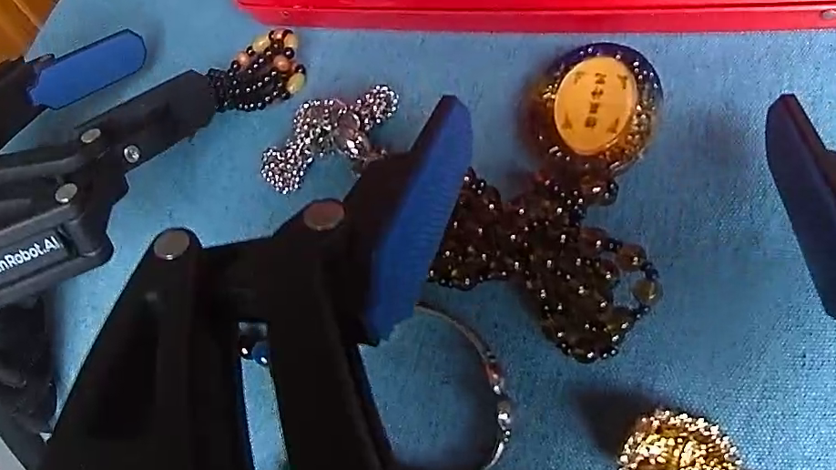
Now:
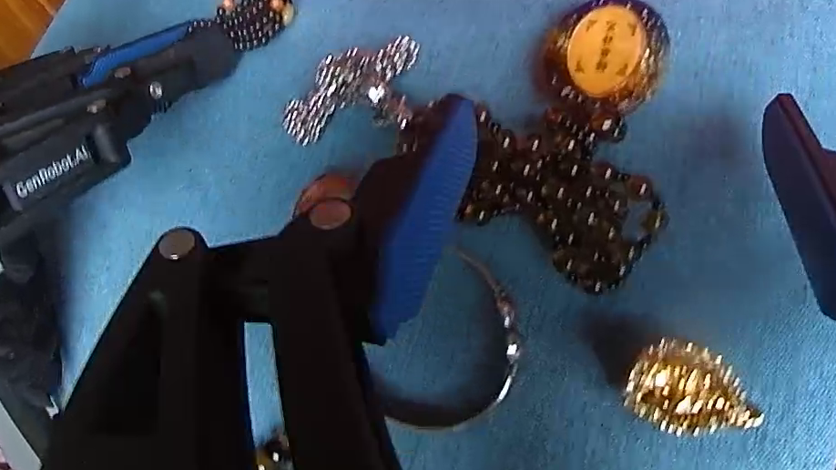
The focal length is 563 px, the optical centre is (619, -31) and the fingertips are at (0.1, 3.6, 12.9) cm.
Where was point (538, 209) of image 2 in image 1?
[525, 278]
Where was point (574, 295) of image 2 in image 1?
[564, 365]
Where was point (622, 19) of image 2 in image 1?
[612, 71]
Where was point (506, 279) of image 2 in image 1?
[494, 345]
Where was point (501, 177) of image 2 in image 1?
[486, 243]
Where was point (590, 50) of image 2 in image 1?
[579, 104]
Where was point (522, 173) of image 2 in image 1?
[508, 240]
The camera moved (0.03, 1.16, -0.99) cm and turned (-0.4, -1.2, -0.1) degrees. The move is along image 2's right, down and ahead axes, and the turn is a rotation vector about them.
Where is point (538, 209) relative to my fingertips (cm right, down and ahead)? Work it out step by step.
In image 1: (525, 278)
Lens distortion: too large to triangulate
Estimated depth ≈ 12.1 cm
Right of the camera ≈ -1.9 cm
Down from the camera ≈ 5.6 cm
From the fingertips = (right, down, depth) − fingertips = (-1.9, 5.6, 12.1) − (0.1, 3.6, 12.9) = (-2.0, 2.0, -0.8) cm
Between the fingers? maybe
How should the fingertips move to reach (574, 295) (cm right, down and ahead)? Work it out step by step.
In image 1: (564, 365)
Lens distortion: too large to triangulate
Estimated depth ≈ 11.2 cm
Right of the camera ≈ -1.0 cm
Down from the camera ≈ 7.4 cm
From the fingertips = (right, down, depth) − fingertips = (-1.0, 7.4, 11.2) − (0.1, 3.6, 12.9) = (-1.1, 3.8, -1.7) cm
Between the fingers? no
